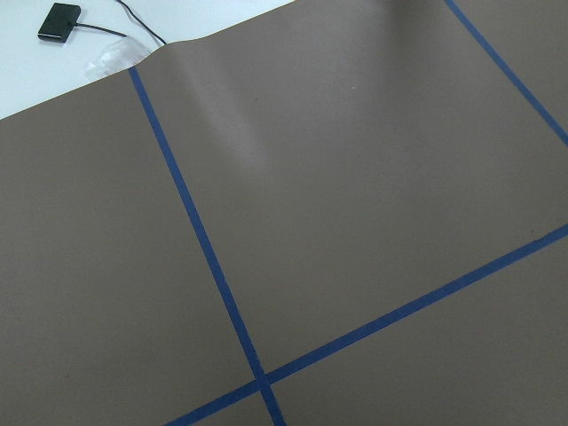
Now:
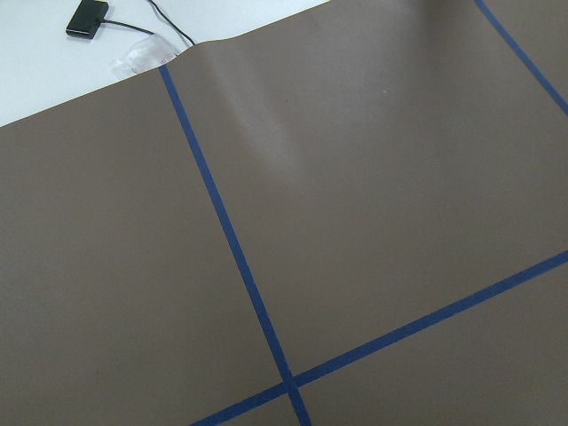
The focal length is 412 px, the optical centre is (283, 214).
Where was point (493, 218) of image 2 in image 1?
[462, 211]
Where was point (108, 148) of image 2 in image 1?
[78, 151]
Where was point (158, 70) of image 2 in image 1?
[128, 71]
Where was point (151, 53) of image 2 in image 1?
[123, 55]
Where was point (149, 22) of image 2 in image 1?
[121, 24]
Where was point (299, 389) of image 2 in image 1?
[271, 386]
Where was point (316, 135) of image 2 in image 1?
[286, 132]
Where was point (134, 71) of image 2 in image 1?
[106, 73]
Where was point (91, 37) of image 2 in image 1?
[64, 41]
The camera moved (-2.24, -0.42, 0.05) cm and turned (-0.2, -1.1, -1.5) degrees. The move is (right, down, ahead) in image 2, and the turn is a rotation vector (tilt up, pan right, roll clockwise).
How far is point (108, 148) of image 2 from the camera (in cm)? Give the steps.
In image 1: (78, 151)
Lens distortion: small
Corrected for the turn = (78, 151) rotated by (0.2, 1.1, 1.5) degrees = (89, 145)
Parallax in x = 89 − 108 = -19 px
Pixels from centre = 89 − 283 = -194 px
Depth = (focal length × move right − pixels from centre × move ahead) ÷ parallax = (412 × (-2.24) − (-194) × 0.05) ÷ (-19) = (-922.88 − (-9.7)) ÷ (-19) = -913.18 ÷ (-19) = 48.1 cm
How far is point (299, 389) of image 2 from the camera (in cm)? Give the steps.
In image 1: (271, 386)
Lens distortion: small
Corrected for the turn = (271, 386) rotated by (0.2, 1.1, 1.5) degrees = (274, 384)
Parallax in x = 274 − 299 = -25 px
Pixels from centre = 274 − 283 = -9 px
Depth = (focal length × move right − pixels from centre × move ahead) ÷ parallax = (412 × (-2.24) − (-9) × 0.05) ÷ (-25) = (-922.88 − (-0.45)) ÷ (-25) = -922.43 ÷ (-25) = 36.9 cm
